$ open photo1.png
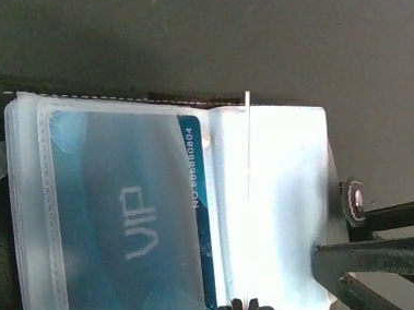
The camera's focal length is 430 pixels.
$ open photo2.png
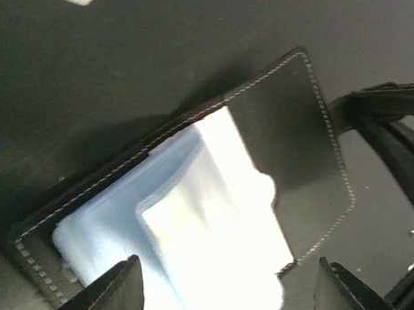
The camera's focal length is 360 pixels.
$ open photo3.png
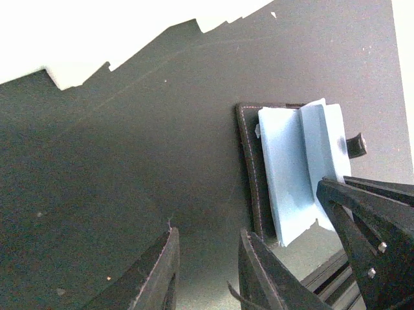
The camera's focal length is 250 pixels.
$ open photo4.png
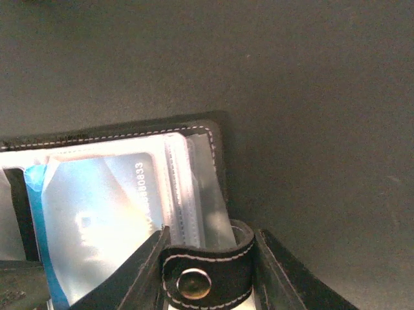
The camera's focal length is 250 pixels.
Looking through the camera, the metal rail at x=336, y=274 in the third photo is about 256 millimetres away.
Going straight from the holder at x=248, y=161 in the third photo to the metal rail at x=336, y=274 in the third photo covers 179 millimetres.
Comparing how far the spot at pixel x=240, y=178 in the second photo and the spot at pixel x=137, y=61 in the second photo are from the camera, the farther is the spot at pixel x=240, y=178 in the second photo.
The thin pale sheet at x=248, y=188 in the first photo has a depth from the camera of 157 millimetres.
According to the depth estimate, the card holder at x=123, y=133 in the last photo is 115 millimetres from the camera.
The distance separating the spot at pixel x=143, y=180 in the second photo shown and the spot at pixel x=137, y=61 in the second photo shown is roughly 49 millimetres.
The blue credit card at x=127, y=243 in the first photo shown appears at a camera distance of 124 millimetres.
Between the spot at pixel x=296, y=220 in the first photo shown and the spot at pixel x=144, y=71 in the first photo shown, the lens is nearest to the spot at pixel x=144, y=71 in the first photo shown.
